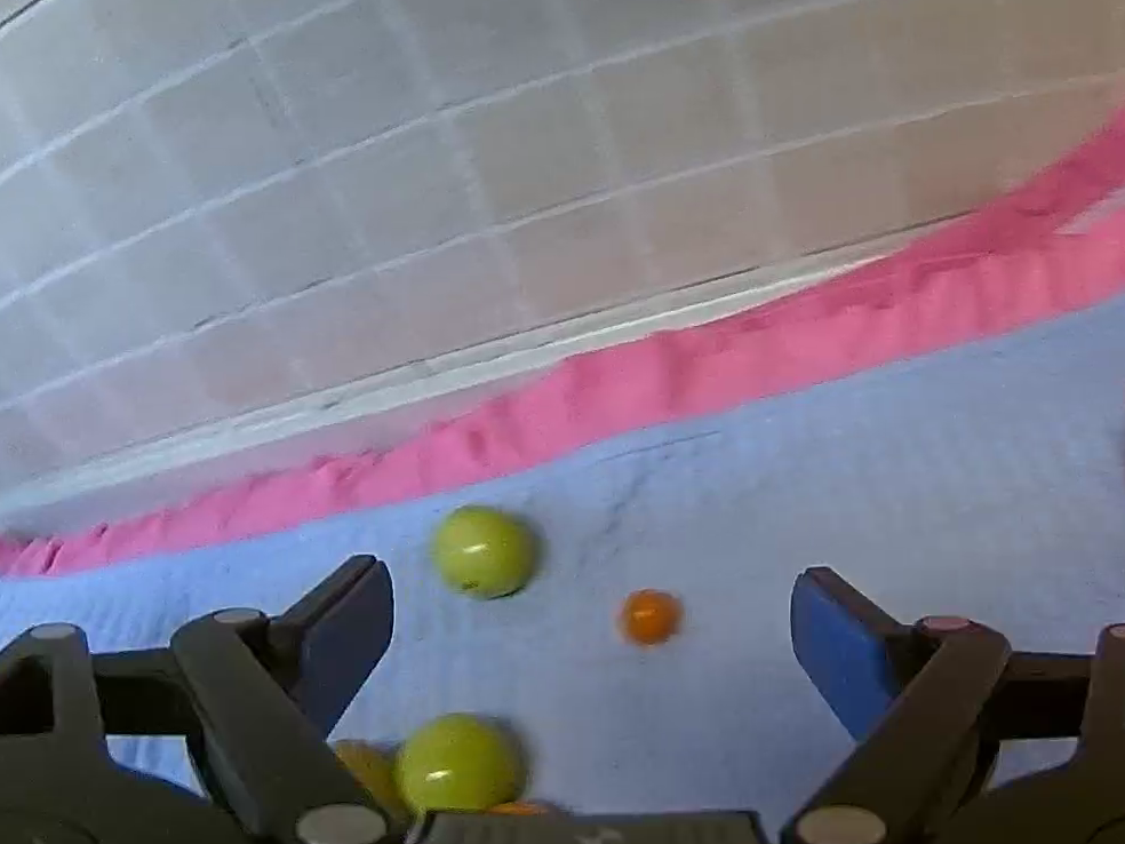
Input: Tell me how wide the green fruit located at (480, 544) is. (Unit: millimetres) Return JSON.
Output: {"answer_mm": 50}
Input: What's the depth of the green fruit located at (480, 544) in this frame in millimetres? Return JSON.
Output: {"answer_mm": 394}
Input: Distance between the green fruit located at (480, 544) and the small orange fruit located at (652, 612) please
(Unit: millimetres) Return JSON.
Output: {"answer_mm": 88}
